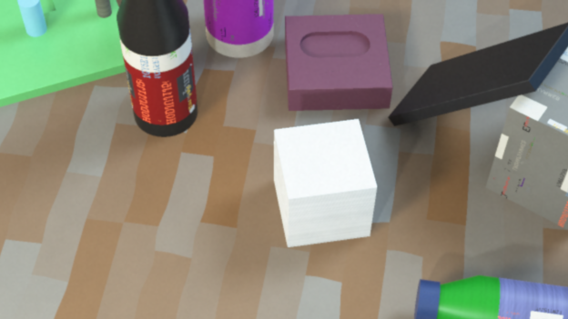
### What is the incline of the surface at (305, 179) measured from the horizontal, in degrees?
approximately 0 deg

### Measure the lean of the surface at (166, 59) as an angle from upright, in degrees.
approximately 0 deg

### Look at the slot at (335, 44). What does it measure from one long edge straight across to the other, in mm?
approximately 28mm

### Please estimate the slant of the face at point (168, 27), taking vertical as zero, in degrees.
approximately 22 deg

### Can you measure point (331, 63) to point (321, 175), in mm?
approximately 141mm

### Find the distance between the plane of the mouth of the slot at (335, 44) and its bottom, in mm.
approximately 4mm

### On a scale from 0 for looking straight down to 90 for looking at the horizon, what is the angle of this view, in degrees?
approximately 38 deg

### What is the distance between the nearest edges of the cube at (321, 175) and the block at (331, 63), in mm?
approximately 60mm

